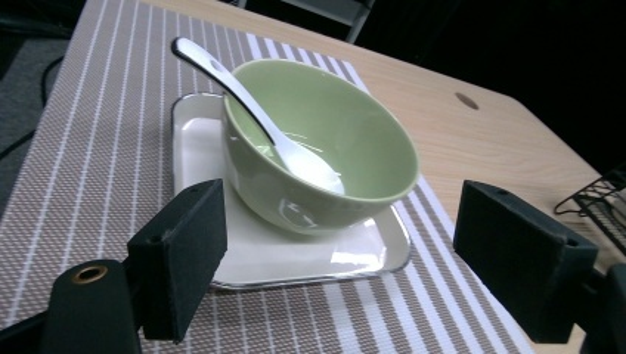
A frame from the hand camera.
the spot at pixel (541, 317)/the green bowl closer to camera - the spot at pixel (541, 317)
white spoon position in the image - (254, 111)
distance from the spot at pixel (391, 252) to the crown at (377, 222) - not in this picture
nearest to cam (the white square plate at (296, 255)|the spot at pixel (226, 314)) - the spot at pixel (226, 314)
